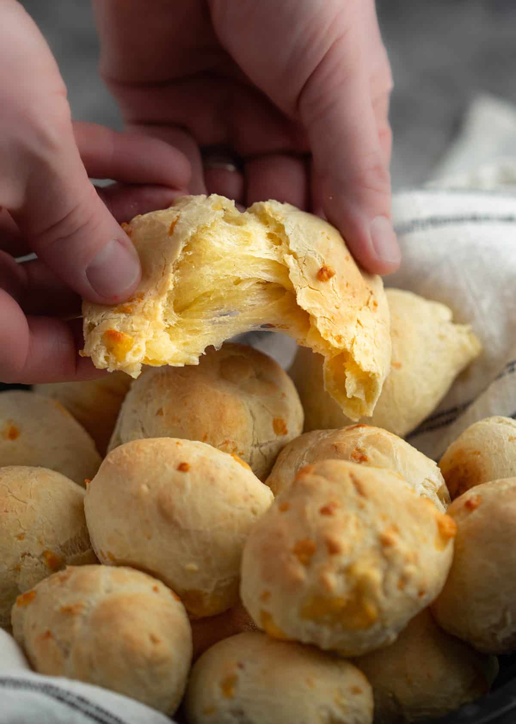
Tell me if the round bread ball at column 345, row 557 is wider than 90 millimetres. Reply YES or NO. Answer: NO.
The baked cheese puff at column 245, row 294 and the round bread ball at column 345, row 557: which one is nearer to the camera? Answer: The round bread ball.
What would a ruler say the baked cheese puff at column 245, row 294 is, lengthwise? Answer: About 77 millimetres.
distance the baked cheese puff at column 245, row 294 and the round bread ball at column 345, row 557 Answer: About 87 millimetres.
